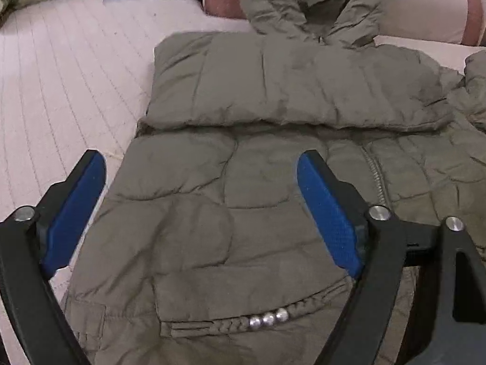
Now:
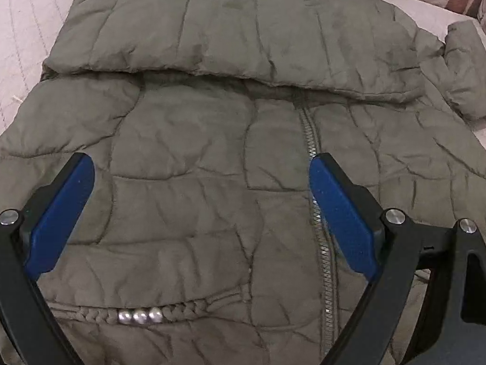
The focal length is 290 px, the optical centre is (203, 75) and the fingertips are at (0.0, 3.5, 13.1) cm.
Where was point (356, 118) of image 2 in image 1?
[403, 147]
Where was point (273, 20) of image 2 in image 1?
[330, 75]
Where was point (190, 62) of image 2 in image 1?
[277, 114]
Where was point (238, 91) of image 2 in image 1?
[312, 135]
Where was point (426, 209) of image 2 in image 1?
[468, 205]
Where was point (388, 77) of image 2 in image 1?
[422, 111]
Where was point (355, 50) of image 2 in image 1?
[395, 93]
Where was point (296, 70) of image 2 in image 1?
[355, 113]
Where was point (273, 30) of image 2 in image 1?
[332, 84]
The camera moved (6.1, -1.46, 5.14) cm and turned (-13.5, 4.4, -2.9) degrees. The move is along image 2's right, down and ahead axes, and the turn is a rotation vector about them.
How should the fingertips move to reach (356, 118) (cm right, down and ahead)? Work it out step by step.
Same point in image 1: (403, 147)
Lens distortion: too large to triangulate
Estimated depth ≈ 24.7 cm
Right of the camera ≈ 14.7 cm
Down from the camera ≈ 4.1 cm
Offset = (right, down, depth) − fingertips = (14.7, 4.1, 24.7) − (0.0, 3.5, 13.1) = (14.7, 0.6, 11.6) cm
Is that point where the fingertips would close? no
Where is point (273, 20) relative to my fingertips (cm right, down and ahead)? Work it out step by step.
Same point in image 1: (330, 75)
Lens distortion: too large to triangulate
Estimated depth ≈ 27.8 cm
Right of the camera ≈ 7.0 cm
Down from the camera ≈ -5.5 cm
Offset = (right, down, depth) − fingertips = (7.0, -5.5, 27.8) − (0.0, 3.5, 13.1) = (7.0, -9.0, 14.7) cm
Is that point where the fingertips would close? no
